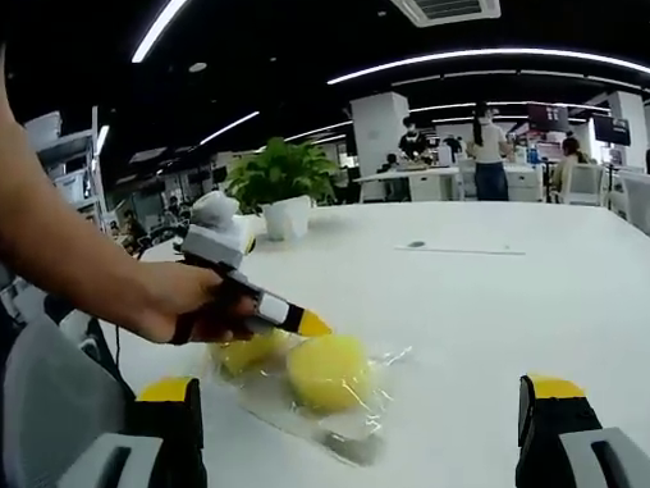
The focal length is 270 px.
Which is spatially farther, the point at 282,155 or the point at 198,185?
the point at 198,185

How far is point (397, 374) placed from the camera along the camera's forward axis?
242 millimetres

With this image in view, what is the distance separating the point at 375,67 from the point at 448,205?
11.941ft

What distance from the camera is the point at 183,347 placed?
0.36 m

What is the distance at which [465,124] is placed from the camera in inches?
207.35

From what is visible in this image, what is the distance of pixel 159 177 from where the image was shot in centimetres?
506.2

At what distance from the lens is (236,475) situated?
0.499 feet

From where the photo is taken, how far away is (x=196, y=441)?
0.209 ft

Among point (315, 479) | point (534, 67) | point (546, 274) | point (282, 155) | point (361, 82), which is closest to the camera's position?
point (315, 479)

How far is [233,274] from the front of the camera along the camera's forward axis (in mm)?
239

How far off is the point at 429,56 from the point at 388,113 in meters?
2.17

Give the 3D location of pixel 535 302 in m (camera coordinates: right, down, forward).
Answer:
(0.287, 0.078, 0.281)

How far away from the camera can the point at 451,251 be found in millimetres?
521

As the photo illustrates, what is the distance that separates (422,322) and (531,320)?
0.15 meters

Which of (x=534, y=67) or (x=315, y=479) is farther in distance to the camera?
(x=534, y=67)

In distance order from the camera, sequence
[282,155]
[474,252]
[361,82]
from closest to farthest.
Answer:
1. [474,252]
2. [282,155]
3. [361,82]

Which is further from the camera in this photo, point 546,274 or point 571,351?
point 546,274

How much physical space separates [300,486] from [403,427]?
0.10 metres

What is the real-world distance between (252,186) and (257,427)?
725 millimetres

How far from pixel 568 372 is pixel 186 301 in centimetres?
37.1

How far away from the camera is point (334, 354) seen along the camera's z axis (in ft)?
0.78

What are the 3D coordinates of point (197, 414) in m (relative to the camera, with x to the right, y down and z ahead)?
(-0.053, 0.065, 0.082)

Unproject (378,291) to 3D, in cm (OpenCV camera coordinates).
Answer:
(8.5, 7.6, 42.5)
